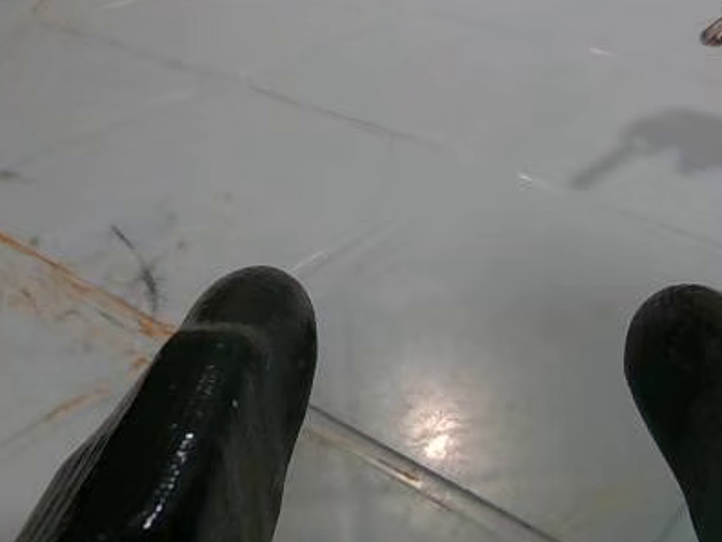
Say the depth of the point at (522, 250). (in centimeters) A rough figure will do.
20 centimeters

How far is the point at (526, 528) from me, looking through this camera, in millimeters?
137 millimeters

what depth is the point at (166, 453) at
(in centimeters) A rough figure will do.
6 centimeters

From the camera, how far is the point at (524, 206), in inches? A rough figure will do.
9 inches

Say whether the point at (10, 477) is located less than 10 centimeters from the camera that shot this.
no

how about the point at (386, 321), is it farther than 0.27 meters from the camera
no

